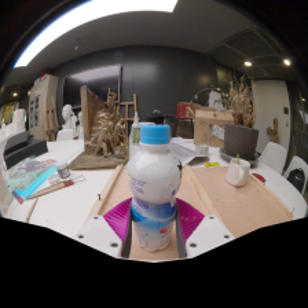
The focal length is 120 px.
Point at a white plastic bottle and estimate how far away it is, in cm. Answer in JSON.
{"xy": [154, 186], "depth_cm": 9.8}
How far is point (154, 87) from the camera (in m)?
2.27
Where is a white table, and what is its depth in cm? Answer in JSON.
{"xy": [62, 207], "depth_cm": 23.0}
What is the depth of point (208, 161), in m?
0.57
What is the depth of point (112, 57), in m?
1.93
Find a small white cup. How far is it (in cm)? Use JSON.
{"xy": [238, 174], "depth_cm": 32.6}
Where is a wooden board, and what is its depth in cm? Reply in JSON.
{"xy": [234, 200], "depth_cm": 27.8}
